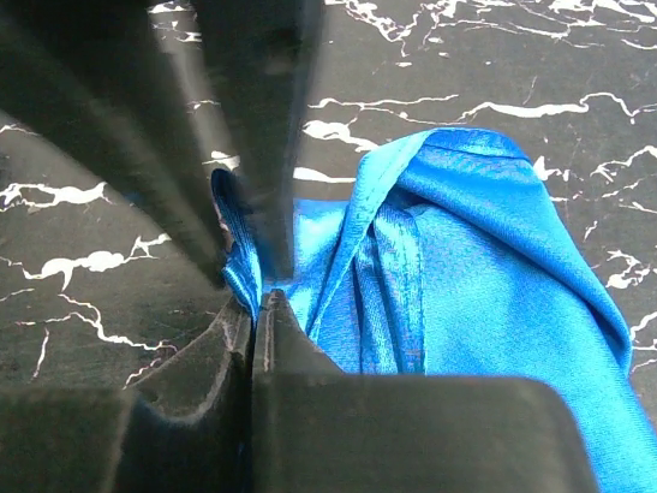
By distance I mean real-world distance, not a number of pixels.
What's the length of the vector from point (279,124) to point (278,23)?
0.9 in
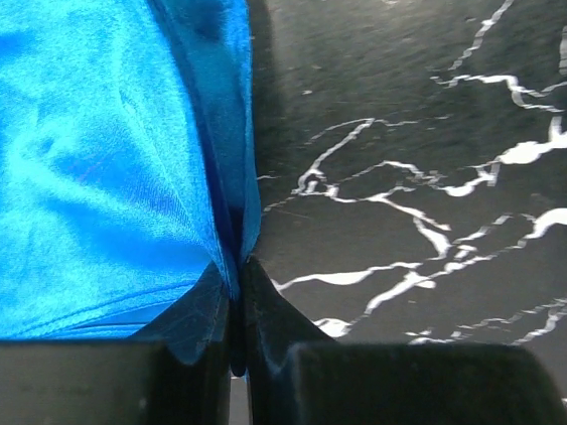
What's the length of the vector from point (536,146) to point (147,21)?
6.0 in
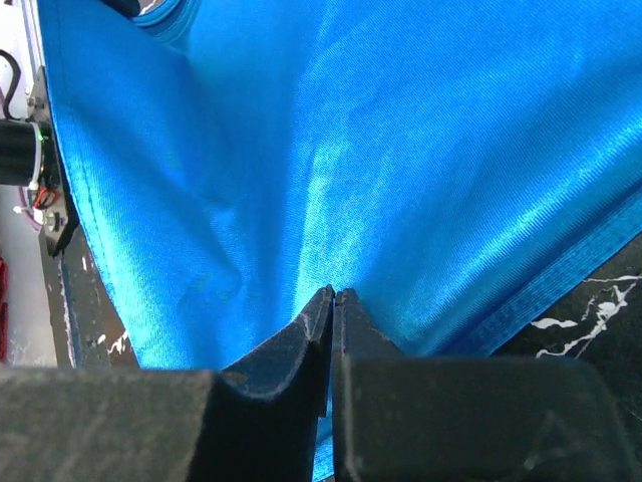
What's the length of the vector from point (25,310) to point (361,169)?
21.0 in
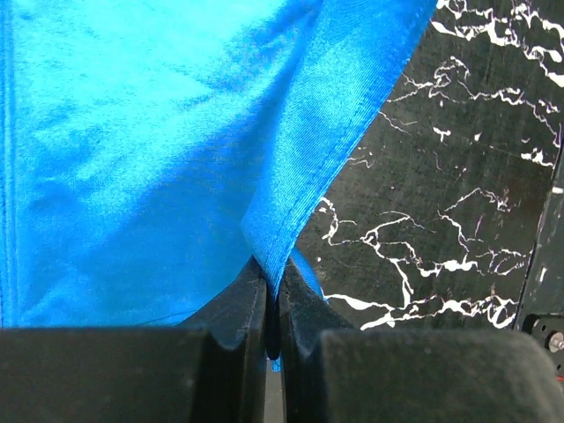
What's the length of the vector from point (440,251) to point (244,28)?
8.1 in
